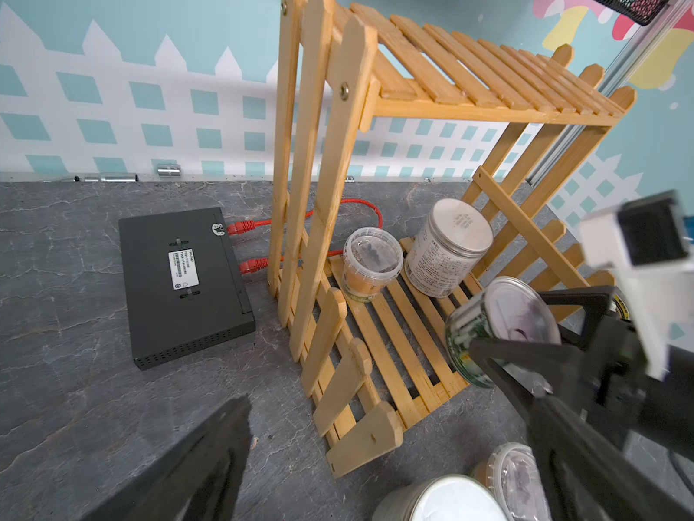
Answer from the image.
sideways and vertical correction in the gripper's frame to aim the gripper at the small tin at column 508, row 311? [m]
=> Go 0.097 m right and 0.056 m down.
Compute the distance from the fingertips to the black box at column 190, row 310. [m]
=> It measures 0.269 m.
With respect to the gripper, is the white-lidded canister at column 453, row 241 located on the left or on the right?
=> Should be right.
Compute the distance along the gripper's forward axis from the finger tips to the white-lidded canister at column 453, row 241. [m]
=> Around 0.242 m forward.
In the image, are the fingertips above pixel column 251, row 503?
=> Yes.
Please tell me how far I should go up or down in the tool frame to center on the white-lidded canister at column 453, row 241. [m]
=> Go 0.053 m down.
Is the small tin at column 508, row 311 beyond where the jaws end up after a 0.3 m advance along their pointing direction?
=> no
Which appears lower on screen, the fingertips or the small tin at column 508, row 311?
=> The fingertips are lower in the photo.
